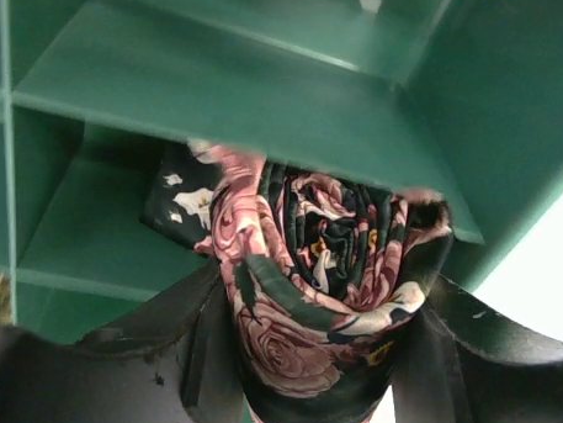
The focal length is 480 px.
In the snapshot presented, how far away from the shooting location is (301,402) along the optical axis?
4.05 inches

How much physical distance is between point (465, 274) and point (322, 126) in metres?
0.057

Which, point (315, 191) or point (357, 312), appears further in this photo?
point (315, 191)

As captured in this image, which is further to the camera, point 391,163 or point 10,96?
point 391,163

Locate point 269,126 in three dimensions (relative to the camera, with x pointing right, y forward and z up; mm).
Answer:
(-3, 126, 22)

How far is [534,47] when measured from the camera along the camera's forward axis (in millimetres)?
114

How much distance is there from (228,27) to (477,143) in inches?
3.47

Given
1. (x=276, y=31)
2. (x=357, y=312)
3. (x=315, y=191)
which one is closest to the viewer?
(x=357, y=312)

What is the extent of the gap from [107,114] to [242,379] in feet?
0.221

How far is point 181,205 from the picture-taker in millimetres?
164

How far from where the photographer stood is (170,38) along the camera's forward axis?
0.468ft

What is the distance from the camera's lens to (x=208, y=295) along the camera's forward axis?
0.098 m

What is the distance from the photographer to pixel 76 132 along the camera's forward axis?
0.170 meters

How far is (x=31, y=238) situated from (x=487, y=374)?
13.6cm

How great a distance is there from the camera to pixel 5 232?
0.491 ft

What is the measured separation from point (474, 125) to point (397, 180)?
1.16 inches

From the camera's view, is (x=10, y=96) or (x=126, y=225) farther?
(x=126, y=225)

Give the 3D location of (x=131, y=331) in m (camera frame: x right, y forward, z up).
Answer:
(-0.024, 0.080, -0.019)

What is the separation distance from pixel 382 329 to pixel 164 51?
0.097 meters

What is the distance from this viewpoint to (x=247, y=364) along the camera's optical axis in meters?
0.106

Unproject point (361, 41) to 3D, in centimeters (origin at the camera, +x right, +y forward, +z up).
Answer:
(2.8, 16.2, 5.9)

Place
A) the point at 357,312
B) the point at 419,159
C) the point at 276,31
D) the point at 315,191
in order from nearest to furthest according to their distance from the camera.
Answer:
the point at 357,312 → the point at 315,191 → the point at 419,159 → the point at 276,31

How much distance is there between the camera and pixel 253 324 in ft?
0.314
